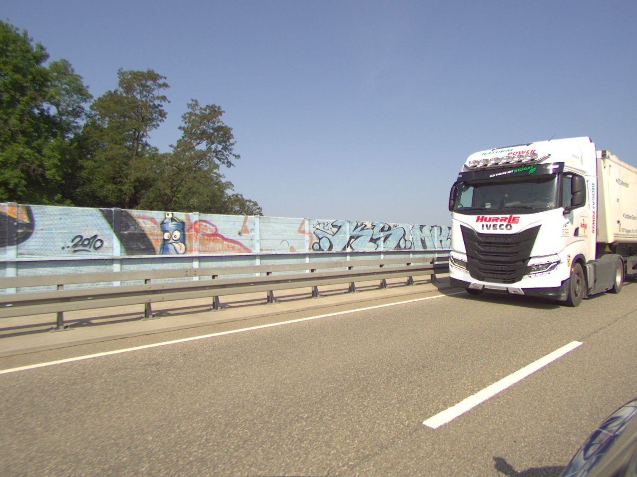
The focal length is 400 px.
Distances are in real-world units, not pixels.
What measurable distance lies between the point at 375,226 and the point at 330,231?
247 centimetres

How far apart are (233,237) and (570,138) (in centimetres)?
874

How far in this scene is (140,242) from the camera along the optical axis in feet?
30.4

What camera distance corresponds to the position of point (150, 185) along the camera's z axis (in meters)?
33.0

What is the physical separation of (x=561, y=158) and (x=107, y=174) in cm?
2995

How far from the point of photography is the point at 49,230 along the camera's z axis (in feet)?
26.0

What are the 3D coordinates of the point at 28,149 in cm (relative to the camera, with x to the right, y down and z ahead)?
(-1868, -551, 2412)

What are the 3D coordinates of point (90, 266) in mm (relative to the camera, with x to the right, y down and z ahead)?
(-5098, 597, 8493)

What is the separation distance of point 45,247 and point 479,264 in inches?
386

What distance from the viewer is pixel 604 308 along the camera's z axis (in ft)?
29.3

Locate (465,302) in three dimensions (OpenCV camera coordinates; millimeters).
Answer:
(3383, 1428, 9435)

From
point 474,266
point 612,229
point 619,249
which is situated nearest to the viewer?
point 474,266

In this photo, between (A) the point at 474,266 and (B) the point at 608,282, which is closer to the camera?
(A) the point at 474,266

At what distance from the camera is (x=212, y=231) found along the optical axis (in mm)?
10649

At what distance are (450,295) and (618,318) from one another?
3.38 meters

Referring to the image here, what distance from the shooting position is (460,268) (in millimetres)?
10298

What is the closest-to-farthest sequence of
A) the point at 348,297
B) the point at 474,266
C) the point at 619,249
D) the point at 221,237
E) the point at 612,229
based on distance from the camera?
the point at 348,297
the point at 474,266
the point at 221,237
the point at 612,229
the point at 619,249

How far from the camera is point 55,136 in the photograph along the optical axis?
1068 inches

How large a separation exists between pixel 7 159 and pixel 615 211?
29554mm

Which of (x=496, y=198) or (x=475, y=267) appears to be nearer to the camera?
(x=475, y=267)

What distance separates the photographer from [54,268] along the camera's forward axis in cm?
801

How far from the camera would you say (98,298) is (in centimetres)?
586

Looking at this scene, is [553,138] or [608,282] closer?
[553,138]
